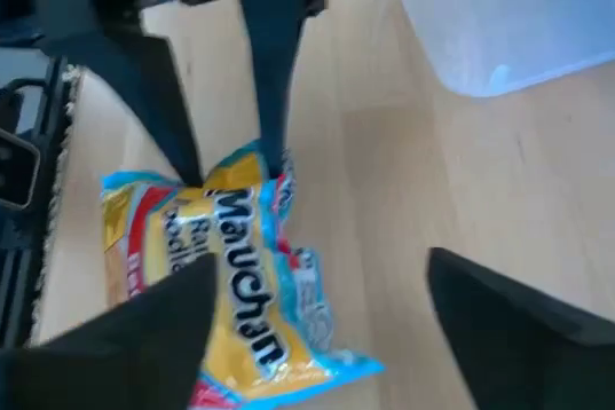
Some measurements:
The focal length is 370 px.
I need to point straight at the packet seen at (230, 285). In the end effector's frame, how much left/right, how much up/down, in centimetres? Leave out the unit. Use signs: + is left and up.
[+3.2, -2.2]
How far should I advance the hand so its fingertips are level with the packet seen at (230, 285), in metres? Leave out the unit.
0.024
